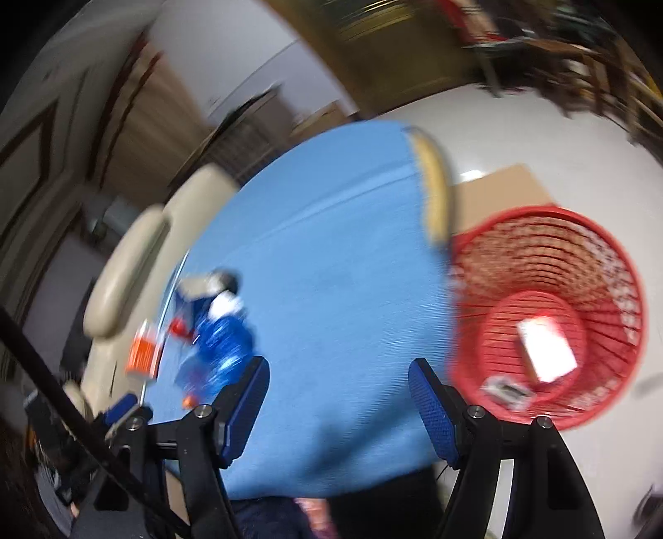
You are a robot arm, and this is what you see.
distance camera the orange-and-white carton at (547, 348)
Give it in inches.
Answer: 7.9 inches, roughly.
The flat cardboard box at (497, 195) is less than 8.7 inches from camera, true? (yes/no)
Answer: No.
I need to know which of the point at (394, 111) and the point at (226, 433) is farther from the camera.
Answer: The point at (394, 111) is further.
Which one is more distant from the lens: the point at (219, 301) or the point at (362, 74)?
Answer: It's the point at (362, 74).
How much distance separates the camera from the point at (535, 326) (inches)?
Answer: Close to 8.8 inches.
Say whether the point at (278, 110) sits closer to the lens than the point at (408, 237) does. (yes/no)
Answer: No.
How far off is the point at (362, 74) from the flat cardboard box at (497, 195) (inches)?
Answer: My estimate is 91.3 inches.
